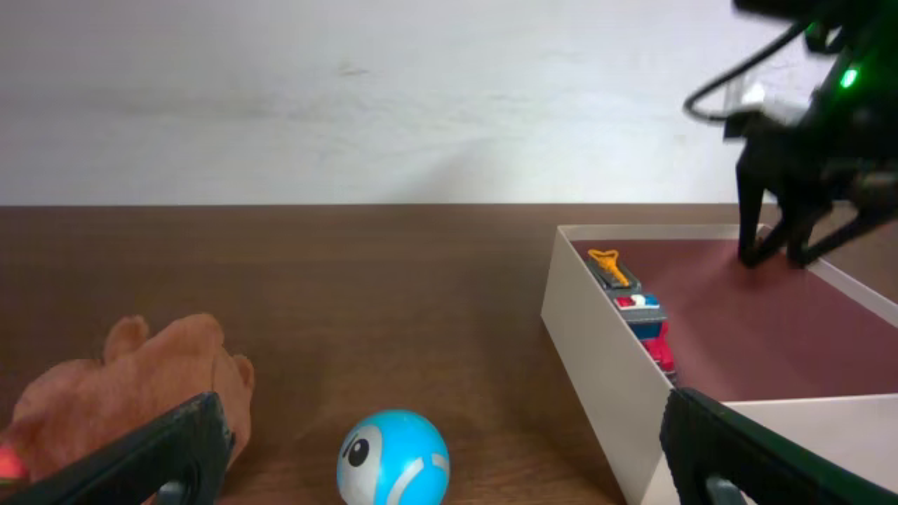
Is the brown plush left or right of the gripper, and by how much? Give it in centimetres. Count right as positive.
-17.6
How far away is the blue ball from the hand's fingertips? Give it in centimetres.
14.2
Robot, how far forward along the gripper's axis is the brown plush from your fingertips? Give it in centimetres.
9.6
